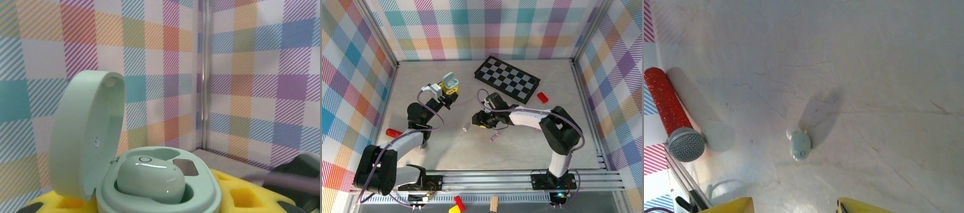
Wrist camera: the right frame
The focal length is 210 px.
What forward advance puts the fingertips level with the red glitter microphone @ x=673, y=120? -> It's 23.1 centimeters.
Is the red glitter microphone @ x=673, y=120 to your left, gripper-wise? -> yes
